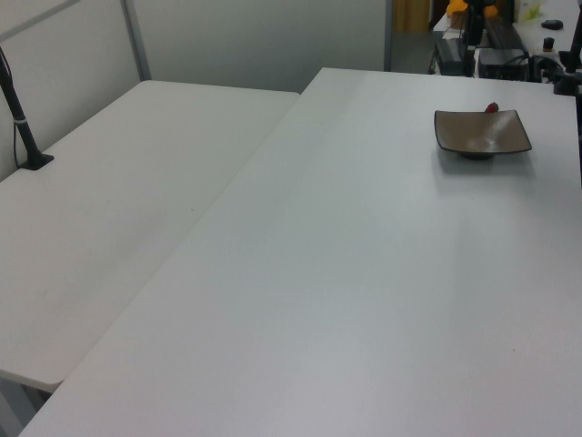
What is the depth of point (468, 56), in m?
1.26
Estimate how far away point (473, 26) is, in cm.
120.1
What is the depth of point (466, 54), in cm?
126.3
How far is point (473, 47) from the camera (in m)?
1.24
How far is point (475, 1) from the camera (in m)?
1.20
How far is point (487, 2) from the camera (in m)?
1.20
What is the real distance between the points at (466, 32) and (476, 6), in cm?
5.6
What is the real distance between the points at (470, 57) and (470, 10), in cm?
10.8
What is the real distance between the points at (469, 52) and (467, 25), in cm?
5.7
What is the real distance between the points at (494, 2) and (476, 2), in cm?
4.2
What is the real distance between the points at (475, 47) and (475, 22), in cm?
6.8
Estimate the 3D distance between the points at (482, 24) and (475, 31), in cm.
2.0
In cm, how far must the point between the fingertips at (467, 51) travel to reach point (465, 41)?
4.4
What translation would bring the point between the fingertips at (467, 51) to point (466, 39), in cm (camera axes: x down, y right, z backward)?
-3.6, 0.4, -2.7
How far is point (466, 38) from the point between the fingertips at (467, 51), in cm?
4.6
